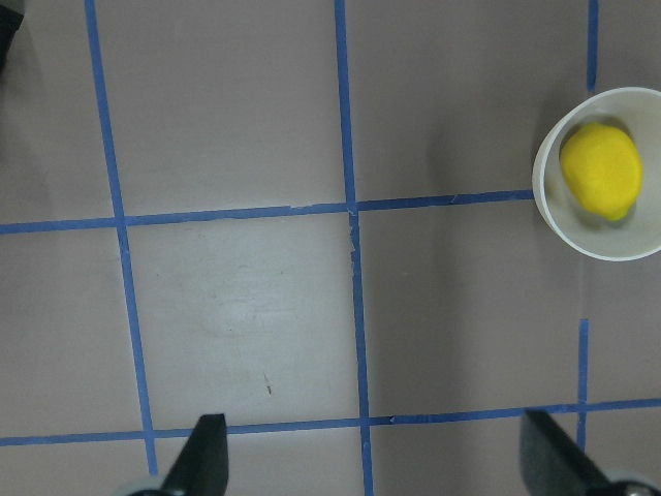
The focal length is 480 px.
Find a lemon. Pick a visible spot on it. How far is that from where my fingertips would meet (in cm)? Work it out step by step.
Where the fingertips would meet: at (370, 421), depth ≈ 16.0 cm
Lemon: at (600, 159), depth ≈ 43.3 cm
Ahead = object depth - fingertip depth = 43.3 - 16.0 = 27.3 cm
Right of the fingertips ≈ 23.0 cm
Down from the fingertips ≈ -13.9 cm
Straight-line distance = sqrt(ahead^2 + right^2 + down^2) = sqrt(27.3^2 + 23.0^2 + (-13.9)^2) = 38.3 cm
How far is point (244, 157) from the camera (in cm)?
48.6
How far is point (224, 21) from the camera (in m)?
0.46
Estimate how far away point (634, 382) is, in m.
0.53
